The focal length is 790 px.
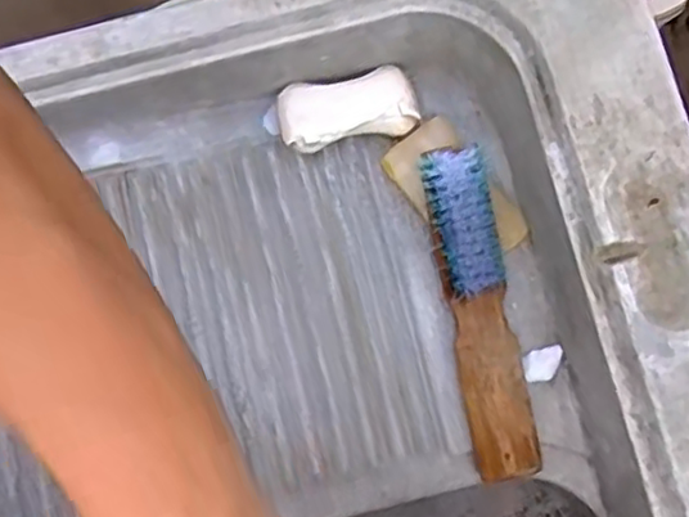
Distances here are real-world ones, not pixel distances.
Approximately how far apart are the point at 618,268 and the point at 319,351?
0.190 meters

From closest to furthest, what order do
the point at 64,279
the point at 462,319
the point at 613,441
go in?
the point at 64,279 → the point at 613,441 → the point at 462,319

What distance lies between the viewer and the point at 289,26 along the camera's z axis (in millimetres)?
473

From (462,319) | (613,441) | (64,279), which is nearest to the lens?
(64,279)

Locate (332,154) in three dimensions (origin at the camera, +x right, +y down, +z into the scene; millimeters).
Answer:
(-8, -70, 537)

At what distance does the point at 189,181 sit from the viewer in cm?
51.8

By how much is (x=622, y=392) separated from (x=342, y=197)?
217mm

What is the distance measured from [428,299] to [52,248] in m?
0.337

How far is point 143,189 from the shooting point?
0.522 m

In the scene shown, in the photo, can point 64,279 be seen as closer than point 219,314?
Yes

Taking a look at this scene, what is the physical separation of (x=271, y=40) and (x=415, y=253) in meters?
0.166

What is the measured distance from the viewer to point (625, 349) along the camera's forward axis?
0.429m

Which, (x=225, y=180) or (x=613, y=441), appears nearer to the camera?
(x=613, y=441)

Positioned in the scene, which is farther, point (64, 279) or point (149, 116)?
point (149, 116)

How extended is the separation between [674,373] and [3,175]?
1.139 ft

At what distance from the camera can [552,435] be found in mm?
510

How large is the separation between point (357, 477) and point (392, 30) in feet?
0.923

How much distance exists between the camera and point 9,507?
1.580 ft

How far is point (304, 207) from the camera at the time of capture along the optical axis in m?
0.527

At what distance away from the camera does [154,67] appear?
478 millimetres

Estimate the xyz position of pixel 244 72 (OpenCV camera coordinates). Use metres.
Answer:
(-0.063, -0.118, 0.500)

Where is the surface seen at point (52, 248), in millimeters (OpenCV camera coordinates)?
(-81, -3, 218)

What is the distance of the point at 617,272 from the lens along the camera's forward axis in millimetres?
430
